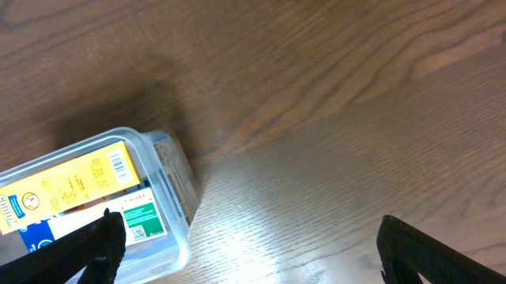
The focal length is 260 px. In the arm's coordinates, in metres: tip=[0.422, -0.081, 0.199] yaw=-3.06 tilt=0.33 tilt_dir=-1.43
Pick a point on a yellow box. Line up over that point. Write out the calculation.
Yellow box: pixel (97, 173)
Going straight down, the gripper lands at: (255, 152)
Error right in the picture ≈ -0.134 m
Error up in the picture ≈ -0.006 m
Picture right, in the arm's axes = (cos(yaw), sin(yaw)) = (cos(-3.06), sin(-3.06)) = (-0.997, -0.082)
Picture up, in the arm's axes = (-sin(yaw), cos(yaw)) = (0.082, -0.997)
Move = error right × picture right + error up × picture up = -0.134 × (-0.997, -0.082) + (-0.006) × (0.082, -0.997) = (0.133, 0.017) m
Target = tip + move = (0.422, -0.081) + (0.133, 0.017) = (0.555, -0.064) m
Distance to move = √(0.133² + 0.017²) = 0.134 m
Lined up before the move (within 0.02 m)? 0.134 ≥ 0.02, so no
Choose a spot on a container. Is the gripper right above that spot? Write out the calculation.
Container: pixel (156, 256)
Going straight down, the gripper lands at: (255, 152)
Error right in the picture ≈ -0.098 m
Error up in the picture ≈ -0.098 m
Picture right, in the arm's axes = (cos(yaw), sin(yaw)) = (cos(-3.06), sin(-3.06)) = (-0.997, -0.082)
Picture up, in the arm's axes = (-sin(yaw), cos(yaw)) = (0.082, -0.997)
Move = error right × picture right + error up × picture up = -0.098 × (-0.997, -0.082) + (-0.098) × (0.082, -0.997) = (0.090, 0.106) m
Target = tip + move = (0.422, -0.081) + (0.090, 0.106) = (0.512, 0.025) m
Distance to move = √(0.090² + 0.106²) = 0.139 m
Lined up (within 0.02 m)? 0.139 ≥ 0.02, so no
